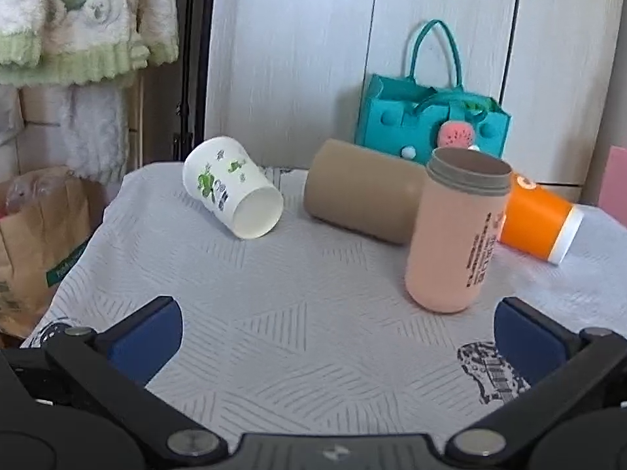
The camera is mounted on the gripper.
**Suppose the white cup at (233, 187) is to be moved into the tan cup at (360, 197)'s column of the photo. Is the needed shift toward the right?
A: yes
B: no**
A: yes

**If the tan cup at (360, 197) and the white cup at (233, 187) were packed into a tray keeping their left-to-right order from the photo, which end would the white cup at (233, 187) go in, left or right?
A: left
B: right**
A: left

